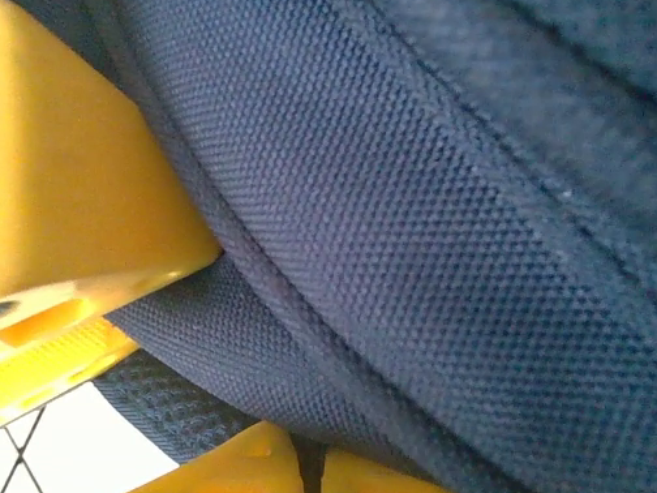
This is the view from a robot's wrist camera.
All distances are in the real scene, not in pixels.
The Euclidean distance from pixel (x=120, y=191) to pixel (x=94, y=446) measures sixteen centimetres.
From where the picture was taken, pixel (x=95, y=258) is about five centimetres away.
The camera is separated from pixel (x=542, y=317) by five centimetres.
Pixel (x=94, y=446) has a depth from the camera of eighteen centimetres.
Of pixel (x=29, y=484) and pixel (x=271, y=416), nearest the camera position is pixel (x=271, y=416).
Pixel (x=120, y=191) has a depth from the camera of six centimetres.
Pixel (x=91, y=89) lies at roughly six centimetres from the camera.
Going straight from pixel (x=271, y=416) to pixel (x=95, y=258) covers four centimetres.
